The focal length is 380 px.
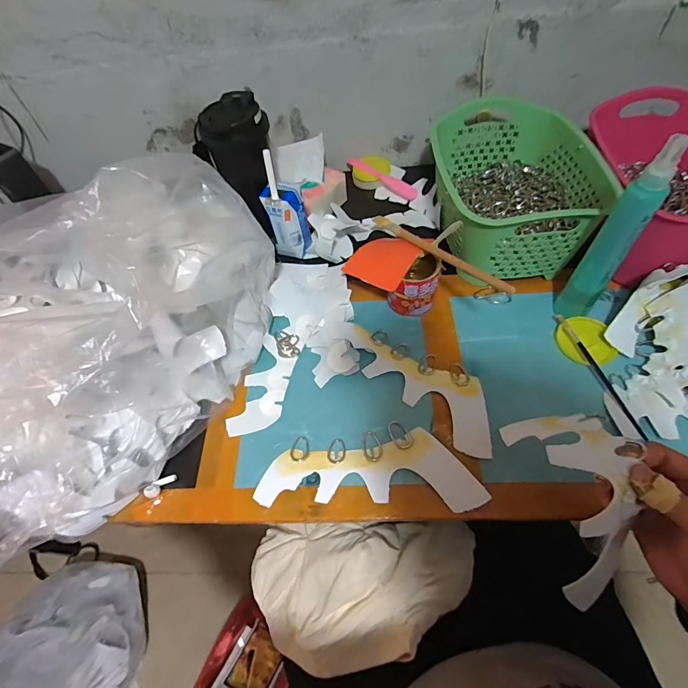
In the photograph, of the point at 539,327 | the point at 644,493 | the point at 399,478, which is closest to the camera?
the point at 644,493

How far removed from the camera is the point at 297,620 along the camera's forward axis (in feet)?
1.499

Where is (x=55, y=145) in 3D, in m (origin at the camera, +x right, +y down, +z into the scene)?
(-0.514, -0.354, 0.676)

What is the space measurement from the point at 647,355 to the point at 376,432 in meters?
0.331

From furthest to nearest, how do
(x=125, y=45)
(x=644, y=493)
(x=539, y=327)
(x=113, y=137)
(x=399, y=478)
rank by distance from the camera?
(x=113, y=137), (x=125, y=45), (x=539, y=327), (x=399, y=478), (x=644, y=493)

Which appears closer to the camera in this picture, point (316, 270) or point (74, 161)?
point (316, 270)

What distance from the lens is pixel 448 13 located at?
522 mm

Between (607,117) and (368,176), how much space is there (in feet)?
1.195

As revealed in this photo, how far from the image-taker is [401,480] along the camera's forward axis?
1.289 feet

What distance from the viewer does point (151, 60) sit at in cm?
56.9

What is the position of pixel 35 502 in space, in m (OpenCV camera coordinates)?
(-0.265, 0.136, 0.326)

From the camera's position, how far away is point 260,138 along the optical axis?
1.629 feet

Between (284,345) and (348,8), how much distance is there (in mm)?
469

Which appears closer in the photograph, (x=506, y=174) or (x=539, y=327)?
(x=539, y=327)

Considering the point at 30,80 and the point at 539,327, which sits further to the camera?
the point at 30,80

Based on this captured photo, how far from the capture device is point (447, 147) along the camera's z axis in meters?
0.595

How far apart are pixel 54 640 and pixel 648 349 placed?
127.1cm

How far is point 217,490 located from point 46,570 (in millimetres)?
1048

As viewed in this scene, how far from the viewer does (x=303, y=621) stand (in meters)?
0.454

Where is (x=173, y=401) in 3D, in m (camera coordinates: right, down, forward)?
(-0.198, 0.067, 0.443)

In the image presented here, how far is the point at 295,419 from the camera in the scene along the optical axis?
17.31 inches

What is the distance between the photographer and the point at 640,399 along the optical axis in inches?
16.19

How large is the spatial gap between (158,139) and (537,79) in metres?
0.636
